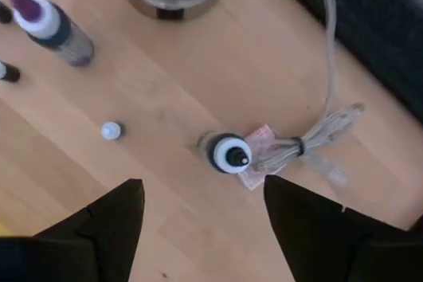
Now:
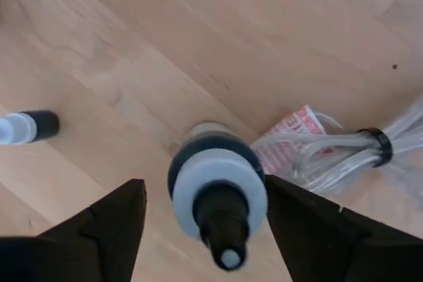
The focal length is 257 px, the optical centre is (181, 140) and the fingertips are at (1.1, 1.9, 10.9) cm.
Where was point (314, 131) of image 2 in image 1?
[269, 137]
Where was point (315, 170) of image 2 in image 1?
[270, 156]
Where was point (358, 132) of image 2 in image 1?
[290, 138]
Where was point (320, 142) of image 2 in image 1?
[272, 143]
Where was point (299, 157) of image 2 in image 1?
[262, 149]
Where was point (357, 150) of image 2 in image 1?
[289, 147]
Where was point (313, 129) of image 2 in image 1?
[269, 136]
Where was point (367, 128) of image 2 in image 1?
[294, 137]
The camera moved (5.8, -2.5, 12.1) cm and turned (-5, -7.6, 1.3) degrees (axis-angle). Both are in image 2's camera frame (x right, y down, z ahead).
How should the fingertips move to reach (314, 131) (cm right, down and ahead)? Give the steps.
In image 1: (269, 137)
Lens distortion: small
With the camera's turn undone = (269, 137) rotated by (5, 7.6, -1.3) degrees = (309, 111)
Parallax in y = 111 - 131 = -20 px
Pixels from centre = 111 - 140 = -29 px
Depth = (focal length · move down - pixels from centre · move ahead) / parallax = (257 · (-2.5) - (-29) · 12.1) / (-20) = (-642.5 - (-350.9)) / (-20) = -291.6 / (-20) = 14.6 cm
Right of the camera = (x - centre x) · depth / focal length = (314 - 181) · 14.6 / 257 = 7.6 cm
Down from the camera = (y - centre y) · depth / focal length = (131 - 140) · 14.6 / 257 = -0.5 cm
From the fingertips = (right, down, depth) - fingertips = (7.6, -0.5, 14.6) - (1.1, 1.9, 10.9) = (6.5, -2.4, 3.7) cm
Between the fingers? no
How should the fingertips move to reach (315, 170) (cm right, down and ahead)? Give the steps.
In image 1: (270, 156)
Lens distortion: small
With the camera's turn undone = (270, 156) rotated by (5, 7.6, -1.3) degrees = (310, 131)
Parallax in y = 131 - 170 = -39 px
Pixels from centre = 131 - 140 = -9 px
Depth = (focal length · move down - pixels from centre · move ahead) / parallax = (257 · (-2.5) - (-9) · 12.1) / (-39) = (-642.5 - (-108.9)) / (-39) = -533.6 / (-39) = 13.7 cm
Right of the camera = (x - centre x) · depth / focal length = (315 - 181) · 13.7 / 257 = 7.1 cm
Down from the camera = (y - centre y) · depth / focal length = (170 - 140) · 13.7 / 257 = 1.6 cm
From the fingertips = (right, down, depth) - fingertips = (7.1, 1.6, 13.7) - (1.1, 1.9, 10.9) = (6.0, -0.3, 2.8) cm
Between the fingers? no
